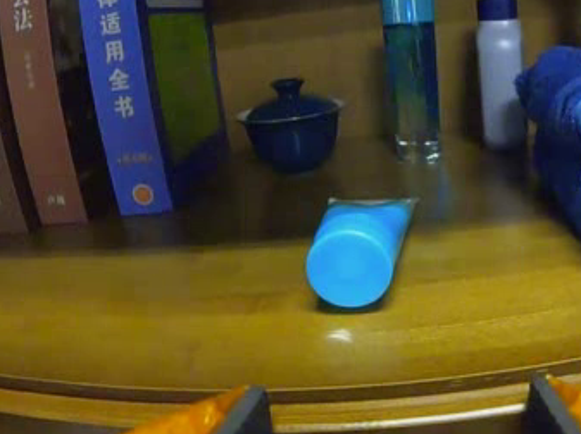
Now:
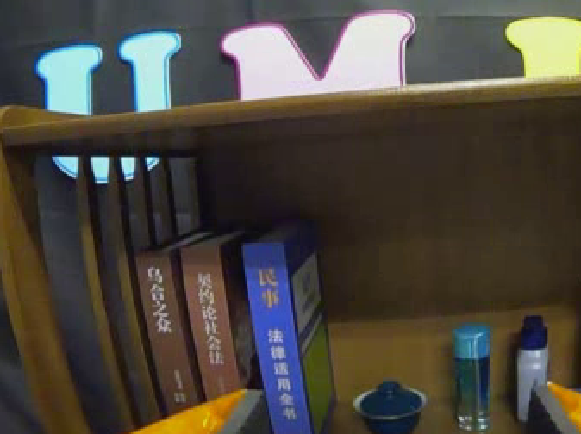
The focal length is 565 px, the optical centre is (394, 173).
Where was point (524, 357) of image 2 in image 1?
[488, 31]
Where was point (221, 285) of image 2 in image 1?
out of view
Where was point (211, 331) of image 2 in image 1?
out of view
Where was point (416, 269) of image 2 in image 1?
out of view
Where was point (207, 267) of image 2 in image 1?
out of view
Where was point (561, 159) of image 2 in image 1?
out of view
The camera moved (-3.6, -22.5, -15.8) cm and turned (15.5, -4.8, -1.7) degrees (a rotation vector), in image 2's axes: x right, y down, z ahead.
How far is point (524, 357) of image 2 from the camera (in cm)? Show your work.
Match in image 1: (488, 31)
Lens distortion: too large to triangulate
Depth ≈ 55.7 cm
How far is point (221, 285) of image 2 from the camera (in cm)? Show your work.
Match in image 1: out of view, so can't triangulate
Depth ≈ 46.8 cm
